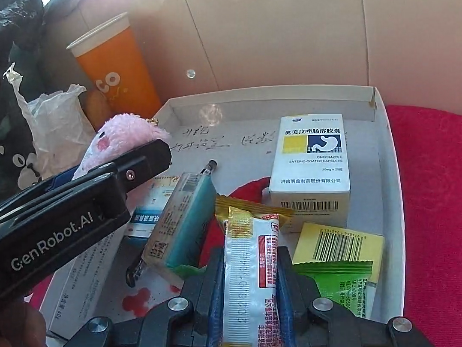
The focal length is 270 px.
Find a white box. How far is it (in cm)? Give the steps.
Pixel: (309, 179)
Edges: (271, 175), (348, 169)
Apparent size = sqrt((348 - 271)^2 + (175 - 169)^2) = 77 px
Real size ≈ 5.0 cm
Distance from the camera = focal length * real size / apparent size = 270 * 5.0 / 77 = 17.5 cm
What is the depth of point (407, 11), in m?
0.181
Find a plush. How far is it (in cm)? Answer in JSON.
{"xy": [123, 132], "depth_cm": 13.4}
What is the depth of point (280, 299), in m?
0.088
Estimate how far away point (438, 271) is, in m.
0.145
